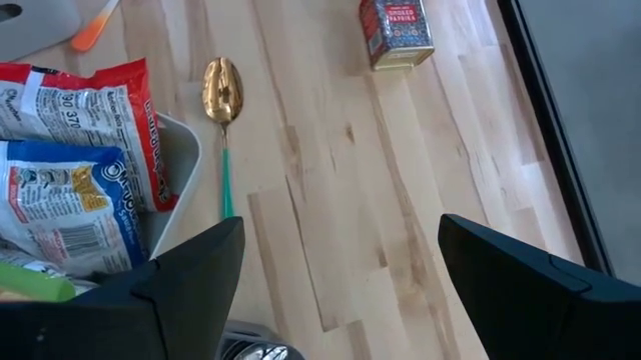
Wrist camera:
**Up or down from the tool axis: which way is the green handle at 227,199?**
Down.

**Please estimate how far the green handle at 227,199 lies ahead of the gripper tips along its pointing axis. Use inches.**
8in.

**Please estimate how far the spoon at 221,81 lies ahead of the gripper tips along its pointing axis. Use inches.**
9in.

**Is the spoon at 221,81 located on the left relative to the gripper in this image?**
Yes.

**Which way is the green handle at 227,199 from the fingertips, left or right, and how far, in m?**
Left 0.10m.

